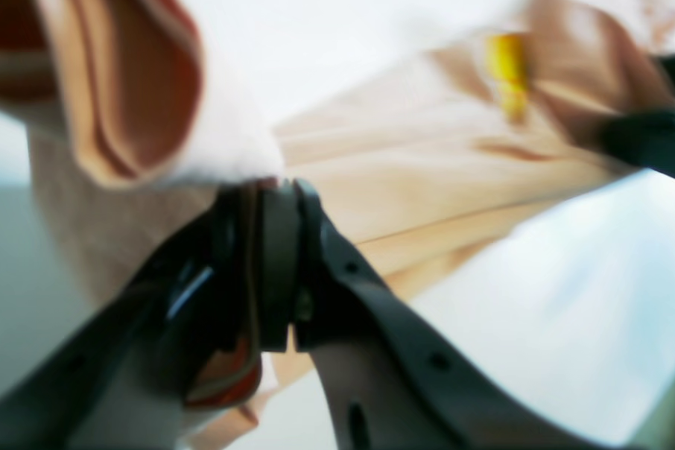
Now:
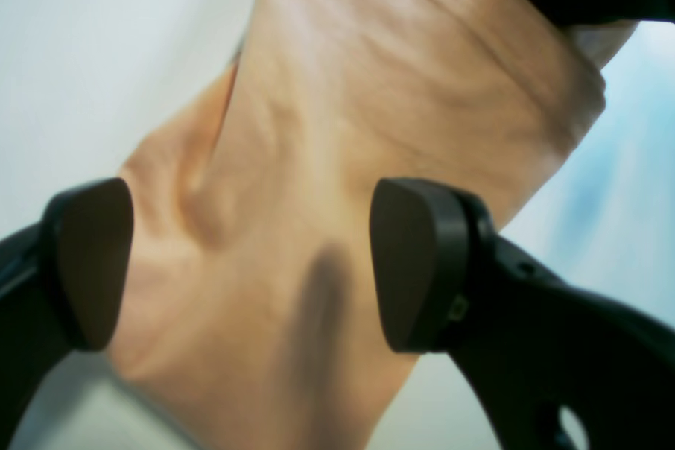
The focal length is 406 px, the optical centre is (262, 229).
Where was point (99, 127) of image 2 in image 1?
[323, 91]
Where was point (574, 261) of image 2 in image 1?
[571, 307]
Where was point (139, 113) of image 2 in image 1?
[352, 94]
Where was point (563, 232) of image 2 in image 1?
[571, 286]
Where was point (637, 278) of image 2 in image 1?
[603, 334]
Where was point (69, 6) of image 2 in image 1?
[328, 0]
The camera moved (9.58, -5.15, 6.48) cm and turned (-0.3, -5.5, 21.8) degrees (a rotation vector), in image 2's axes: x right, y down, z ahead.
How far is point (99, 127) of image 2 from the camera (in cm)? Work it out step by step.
Same point in image 1: (323, 91)
Lens distortion: small
Corrected for the turn = (323, 91) rotated by (0.3, 5.5, -21.8) degrees = (305, 67)
Shift in x = 305 - 99 = 206 px
Pixels from centre = 305 - 262 = 43 px
Depth = (focal length * move right - pixels from centre * move ahead) / shift = (406 * 9.58 - 43 * 6.48) / 206 = (3889.48 - 278.64) / 206 = 3610.84 / 206 = 17.5 cm
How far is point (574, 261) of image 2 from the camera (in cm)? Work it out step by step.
Same point in image 1: (571, 307)
Lens distortion: small
Corrected for the turn = (571, 307) rotated by (0.3, 5.5, -21.8) degrees = (644, 173)
Shift in y = 173 - 261 = -88 px
Pixels from centre = 173 - 229 = -56 px
Depth = (focal length * move down - pixels from centre * move ahead) / shift = (406 * (-5.15) - (-56) * 6.48) / (-88) = (-2090.9 - (-362.88)) / (-88) = -1728.02 / (-88) = 19.6 cm
